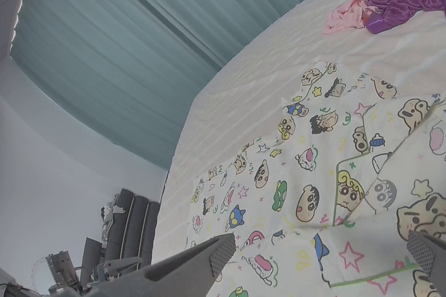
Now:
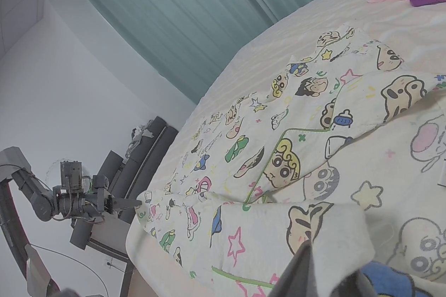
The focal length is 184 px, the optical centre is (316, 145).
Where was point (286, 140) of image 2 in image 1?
[342, 171]
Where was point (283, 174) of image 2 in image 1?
[353, 198]
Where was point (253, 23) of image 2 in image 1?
[197, 69]
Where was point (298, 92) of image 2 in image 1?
[314, 131]
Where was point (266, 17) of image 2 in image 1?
[211, 61]
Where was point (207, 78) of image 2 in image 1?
[163, 136]
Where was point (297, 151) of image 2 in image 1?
[355, 177]
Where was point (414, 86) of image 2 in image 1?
[421, 105]
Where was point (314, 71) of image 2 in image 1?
[315, 108]
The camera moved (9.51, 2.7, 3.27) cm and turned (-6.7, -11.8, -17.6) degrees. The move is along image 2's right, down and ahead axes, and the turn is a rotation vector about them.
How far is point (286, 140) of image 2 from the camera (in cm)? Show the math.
In image 1: (342, 171)
Lens distortion: small
With the camera's turn undone = (342, 171) rotated by (6.7, 11.8, 17.6) degrees = (375, 163)
Parallax in x = 375 - 286 = 89 px
Pixels from centre = 375 - 316 = 59 px
Depth = (focal length * move right - pixels from centre * move ahead) / parallax = (184 * 9.51 - 59 * 3.27) / 89 = (1749.84 - 192.93) / 89 = 1556.91 / 89 = 17.5 cm
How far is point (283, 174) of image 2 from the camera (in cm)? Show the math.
In image 1: (353, 198)
Lens distortion: small
With the camera's turn undone = (353, 198) rotated by (6.7, 11.8, 17.6) degrees = (377, 193)
Parallax in x = 377 - 283 = 94 px
Pixels from centre = 377 - 316 = 61 px
Depth = (focal length * move right - pixels from centre * move ahead) / parallax = (184 * 9.51 - 61 * 3.27) / 94 = (1749.84 - 199.47) / 94 = 1550.37 / 94 = 16.5 cm
